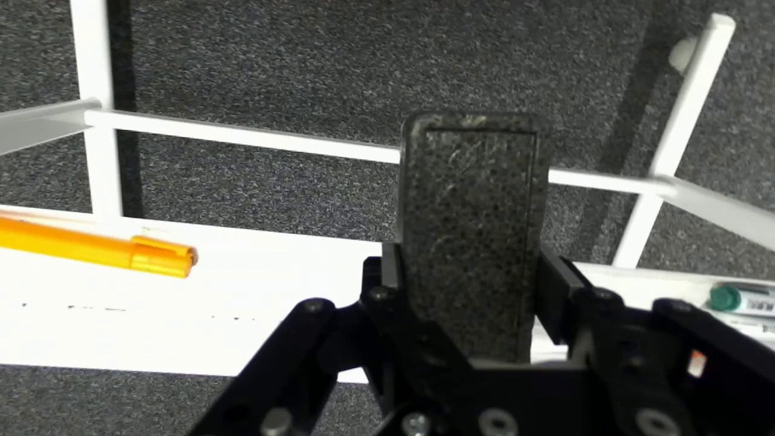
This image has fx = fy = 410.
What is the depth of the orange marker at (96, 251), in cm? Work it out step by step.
Actual size ~ 1.7 cm
Opposite edges: (94, 264), (99, 234)
Size in pixels = sqrt((99 - 94)**2 + (264 - 234)**2) = 30 px
Distance from the camera = focal length * actual size / size in pixels = 410 * 1.7 / 30 = 23.2 cm
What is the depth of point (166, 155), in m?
0.987
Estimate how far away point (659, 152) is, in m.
0.981
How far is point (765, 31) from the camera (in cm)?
99.9
